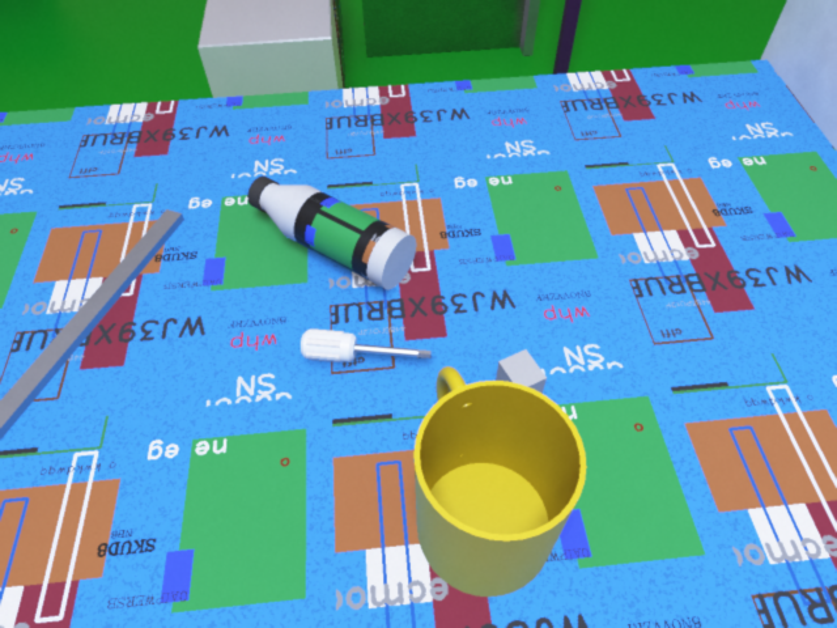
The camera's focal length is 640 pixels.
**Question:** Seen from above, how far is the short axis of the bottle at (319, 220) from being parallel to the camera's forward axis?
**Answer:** ~34°

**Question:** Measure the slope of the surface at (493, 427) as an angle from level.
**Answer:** ~90°

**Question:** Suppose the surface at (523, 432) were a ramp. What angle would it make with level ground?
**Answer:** ~90°

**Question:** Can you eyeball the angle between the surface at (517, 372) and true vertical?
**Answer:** ~89°

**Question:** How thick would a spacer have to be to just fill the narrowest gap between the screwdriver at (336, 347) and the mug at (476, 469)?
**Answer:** ~2 inches

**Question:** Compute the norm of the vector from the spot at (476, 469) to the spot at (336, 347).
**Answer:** ~5 inches

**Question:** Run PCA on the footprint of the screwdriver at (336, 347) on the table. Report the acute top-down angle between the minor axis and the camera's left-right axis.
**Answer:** ~83°

